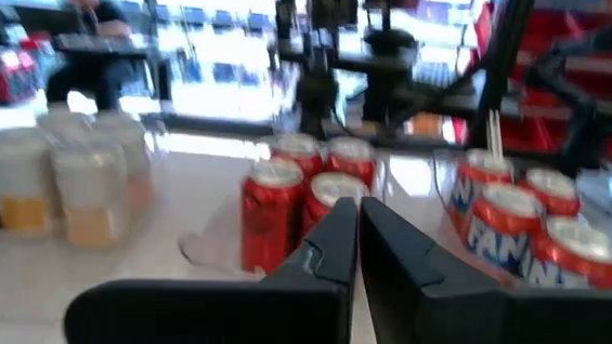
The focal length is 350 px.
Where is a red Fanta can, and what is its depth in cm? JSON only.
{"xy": [481, 169], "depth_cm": 41.5}
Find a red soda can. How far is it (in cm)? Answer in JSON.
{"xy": [571, 256], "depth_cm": 28.3}
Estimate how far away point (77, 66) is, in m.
2.09
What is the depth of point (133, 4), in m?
2.90
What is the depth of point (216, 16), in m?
3.03
